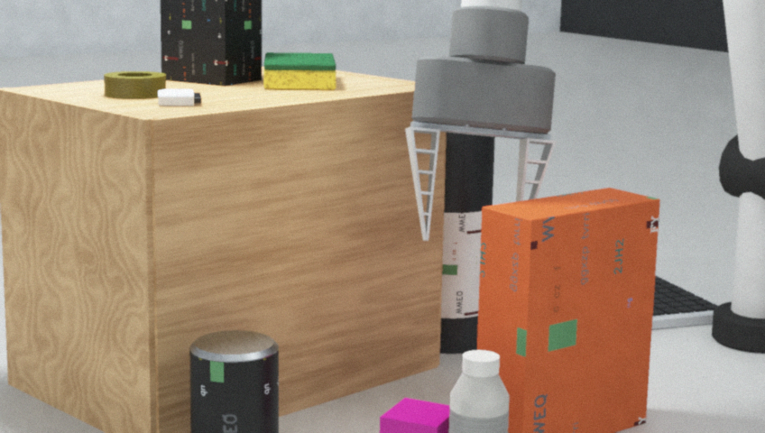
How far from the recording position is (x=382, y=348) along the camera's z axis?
137.2 cm

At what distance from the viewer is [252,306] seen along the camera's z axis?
124.1 cm

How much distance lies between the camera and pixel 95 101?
4.036ft

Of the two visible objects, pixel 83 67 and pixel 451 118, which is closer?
pixel 451 118

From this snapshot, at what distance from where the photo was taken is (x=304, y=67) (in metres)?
1.325

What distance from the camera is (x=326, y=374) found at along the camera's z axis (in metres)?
1.322

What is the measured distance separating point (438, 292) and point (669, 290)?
393 mm

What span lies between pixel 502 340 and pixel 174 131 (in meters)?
0.333

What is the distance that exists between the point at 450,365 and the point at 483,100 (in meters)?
0.340

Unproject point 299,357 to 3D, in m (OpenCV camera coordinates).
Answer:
(-0.078, 0.132, 1.293)

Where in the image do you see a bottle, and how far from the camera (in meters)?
[479, 396], 1.113 meters

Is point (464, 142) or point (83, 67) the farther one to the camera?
point (83, 67)

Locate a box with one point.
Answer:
(570, 308)

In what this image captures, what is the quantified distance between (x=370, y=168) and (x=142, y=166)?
0.257m

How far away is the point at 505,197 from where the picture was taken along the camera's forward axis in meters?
2.293

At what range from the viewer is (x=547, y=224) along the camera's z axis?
1159mm

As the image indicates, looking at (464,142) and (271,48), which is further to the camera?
(271,48)

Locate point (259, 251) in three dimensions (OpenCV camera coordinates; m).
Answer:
(-0.110, 0.031, 1.236)

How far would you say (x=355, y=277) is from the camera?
1.328 meters
